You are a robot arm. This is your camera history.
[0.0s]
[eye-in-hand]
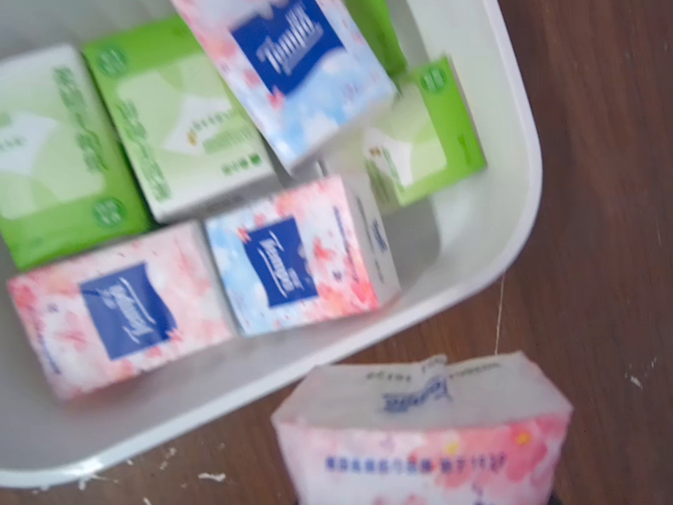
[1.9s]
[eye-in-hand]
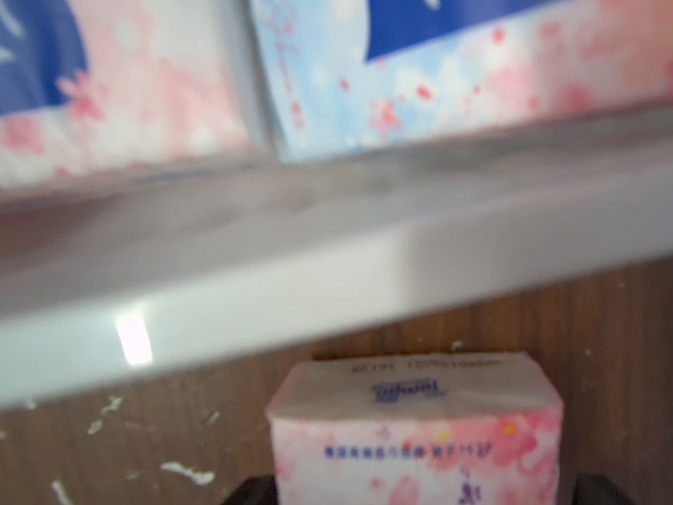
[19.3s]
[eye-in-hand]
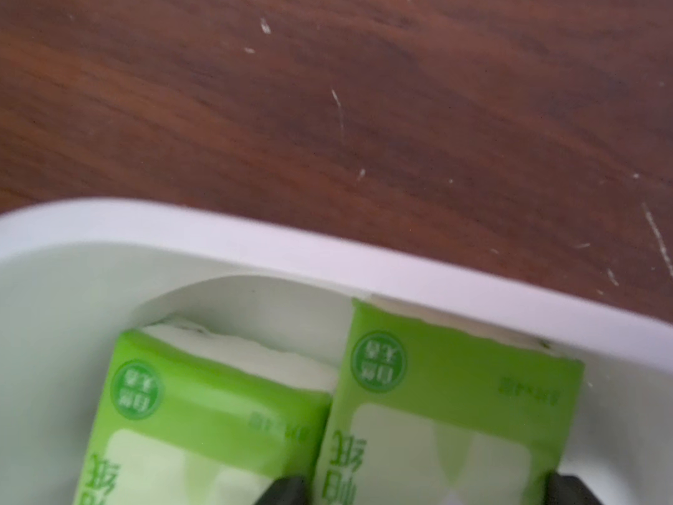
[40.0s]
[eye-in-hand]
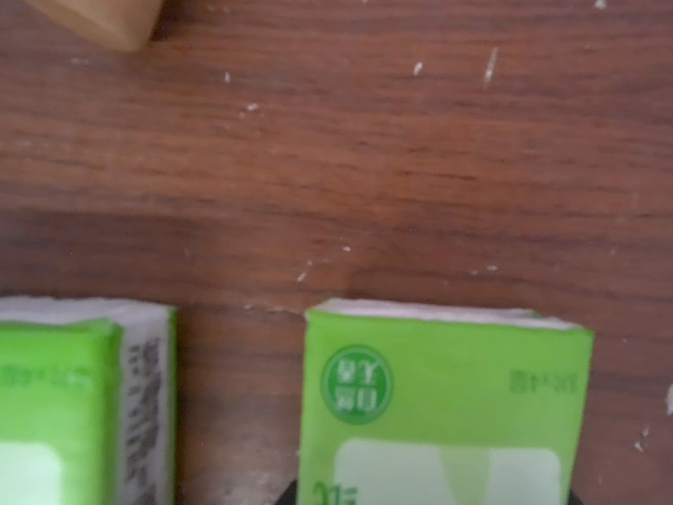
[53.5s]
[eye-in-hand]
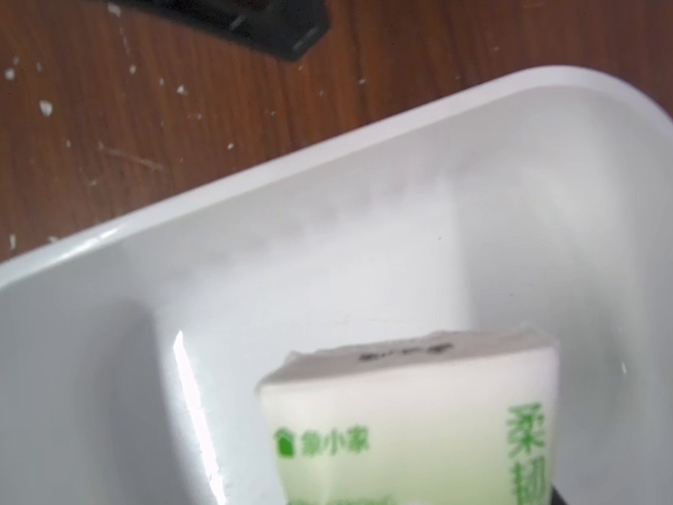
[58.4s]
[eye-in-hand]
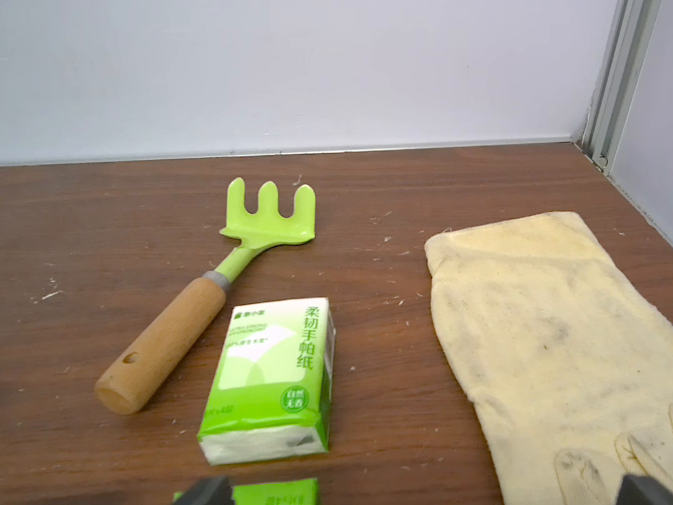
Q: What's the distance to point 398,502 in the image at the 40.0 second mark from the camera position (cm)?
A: Approximately 6.8 cm.
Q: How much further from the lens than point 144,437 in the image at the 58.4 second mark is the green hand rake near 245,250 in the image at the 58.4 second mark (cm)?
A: Approximately 10.1 cm.
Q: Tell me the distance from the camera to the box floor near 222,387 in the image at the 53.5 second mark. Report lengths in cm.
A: Approximately 18.1 cm.
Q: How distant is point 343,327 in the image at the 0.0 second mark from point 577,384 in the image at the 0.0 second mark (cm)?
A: Approximately 16.7 cm.
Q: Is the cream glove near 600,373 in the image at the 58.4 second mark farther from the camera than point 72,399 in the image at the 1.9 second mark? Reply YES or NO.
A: YES.
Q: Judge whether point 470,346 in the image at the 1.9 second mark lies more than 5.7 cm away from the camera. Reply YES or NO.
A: YES.
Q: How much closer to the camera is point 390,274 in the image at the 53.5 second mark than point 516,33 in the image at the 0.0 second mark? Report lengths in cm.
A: 5.6 cm.
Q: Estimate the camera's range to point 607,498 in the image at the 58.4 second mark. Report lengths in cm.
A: Approximately 15.1 cm.
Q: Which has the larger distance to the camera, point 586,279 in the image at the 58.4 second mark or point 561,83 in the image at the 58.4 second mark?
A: Point 561,83 in the image at the 58.4 second mark.
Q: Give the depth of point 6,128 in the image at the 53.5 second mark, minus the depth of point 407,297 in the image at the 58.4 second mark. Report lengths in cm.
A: -8.3 cm.
